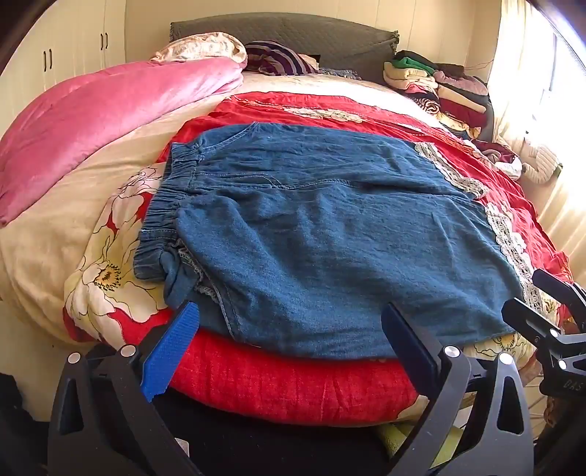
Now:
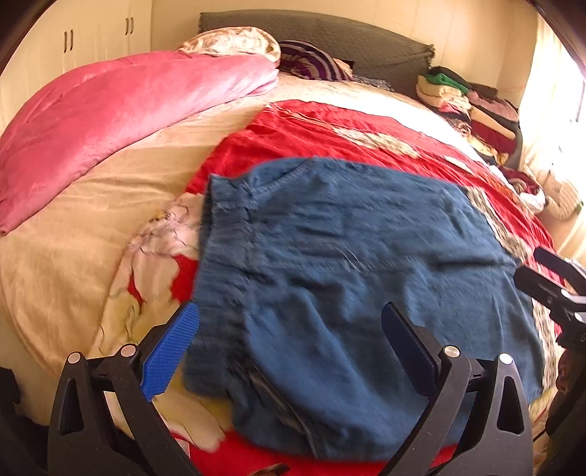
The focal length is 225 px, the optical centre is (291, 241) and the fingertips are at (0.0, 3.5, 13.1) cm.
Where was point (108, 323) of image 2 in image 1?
[90, 252]
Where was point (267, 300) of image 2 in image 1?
[198, 202]
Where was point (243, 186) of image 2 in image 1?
[195, 147]
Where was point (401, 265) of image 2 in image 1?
[320, 184]
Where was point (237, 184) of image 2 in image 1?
[190, 146]
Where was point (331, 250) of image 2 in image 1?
[257, 178]
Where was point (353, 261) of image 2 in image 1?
[276, 184]
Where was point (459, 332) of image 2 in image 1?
[387, 235]
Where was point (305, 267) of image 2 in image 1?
[233, 187]
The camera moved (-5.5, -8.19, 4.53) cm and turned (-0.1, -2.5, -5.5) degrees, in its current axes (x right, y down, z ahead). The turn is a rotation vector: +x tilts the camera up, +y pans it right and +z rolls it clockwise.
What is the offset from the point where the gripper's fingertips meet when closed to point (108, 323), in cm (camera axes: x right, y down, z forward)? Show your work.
Same point in image 1: (90, 252)
Lens distortion: too large to triangulate
Depth: about 13.7 cm
Right of the camera: about -15.9 cm
Down from the camera: about 7.1 cm
From the fingertips = (right, down, depth) - fingertips = (-15.9, 7.1, 13.7) - (0.0, 3.5, 13.1) = (-15.9, 3.6, 0.6) cm
Is that point where the fingertips would close? no
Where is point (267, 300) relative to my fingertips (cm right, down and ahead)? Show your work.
Same point in image 1: (198, 202)
Lens distortion: small
Corrected for the turn = (198, 202) rotated by (0.1, 2.5, 5.5) degrees = (213, 194)
Parallax in y = 194 - 300 = -106 px
Pixels from centre = 194 - 241 = -47 px
Depth = (focal length * move down - pixels from centre * move ahead) / parallax = (225 * (-8.19) - (-47) * 4.53) / (-106) = (-1842.75 - (-212.91)) / (-106) = -1629.84 / (-106) = 15.4 cm
Right of the camera: about -1.7 cm
Down from the camera: about 4.2 cm
From the fingertips = (right, down, depth) - fingertips = (-1.7, 4.2, 15.4) - (0.0, 3.5, 13.1) = (-1.7, 0.7, 2.3) cm
Is that point where the fingertips would close? no
